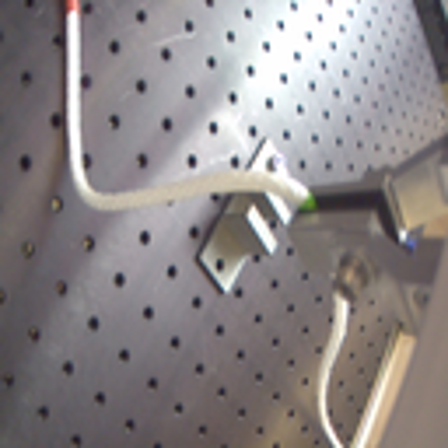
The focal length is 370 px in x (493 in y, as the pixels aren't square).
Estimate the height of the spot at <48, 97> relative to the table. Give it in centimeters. 0.0 cm.
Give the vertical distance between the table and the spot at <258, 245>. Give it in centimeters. 2.0 cm.
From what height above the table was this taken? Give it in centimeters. 20.4 cm.
